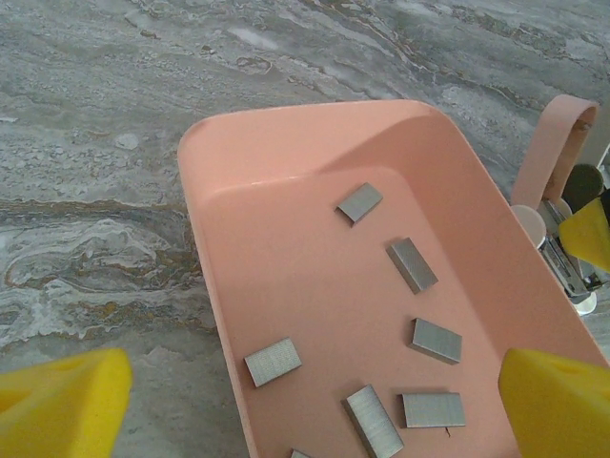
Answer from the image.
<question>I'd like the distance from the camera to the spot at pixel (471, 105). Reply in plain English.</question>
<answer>From the viewpoint of this photo, the spot at pixel (471, 105) is 26.7 cm away.</answer>
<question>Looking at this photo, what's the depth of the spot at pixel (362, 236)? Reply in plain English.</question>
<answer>The spot at pixel (362, 236) lies at roughly 18.8 cm from the camera.</answer>
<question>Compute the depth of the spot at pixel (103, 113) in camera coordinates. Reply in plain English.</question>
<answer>From the viewpoint of this photo, the spot at pixel (103, 113) is 18.8 cm away.</answer>
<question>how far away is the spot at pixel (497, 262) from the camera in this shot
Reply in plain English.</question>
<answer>The camera depth at the spot at pixel (497, 262) is 16.9 cm.</answer>
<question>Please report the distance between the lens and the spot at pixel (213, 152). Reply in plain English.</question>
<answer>Looking through the camera, the spot at pixel (213, 152) is about 15.6 cm away.</answer>
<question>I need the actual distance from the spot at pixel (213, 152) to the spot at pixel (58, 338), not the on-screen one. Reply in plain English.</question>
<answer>A string stretched from the spot at pixel (213, 152) to the spot at pixel (58, 338) would measure 9.2 cm.</answer>
